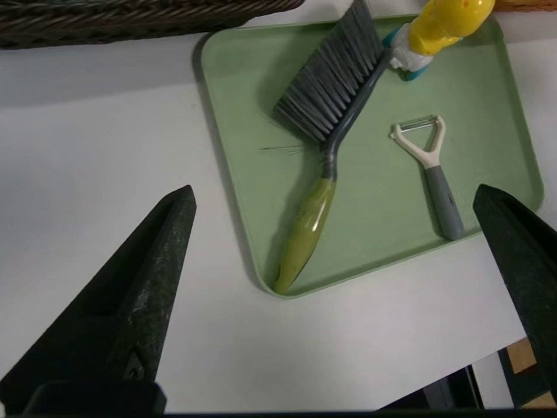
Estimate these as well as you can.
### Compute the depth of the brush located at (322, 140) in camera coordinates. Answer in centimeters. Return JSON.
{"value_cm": 36.8}

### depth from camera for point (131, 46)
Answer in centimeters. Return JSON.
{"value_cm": 35.8}

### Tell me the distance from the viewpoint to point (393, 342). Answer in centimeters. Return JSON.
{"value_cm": 39.4}

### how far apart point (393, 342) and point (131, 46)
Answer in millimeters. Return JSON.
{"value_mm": 395}

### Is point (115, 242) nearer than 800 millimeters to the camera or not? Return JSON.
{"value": true}

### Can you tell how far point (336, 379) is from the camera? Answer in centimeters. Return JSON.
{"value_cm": 37.6}

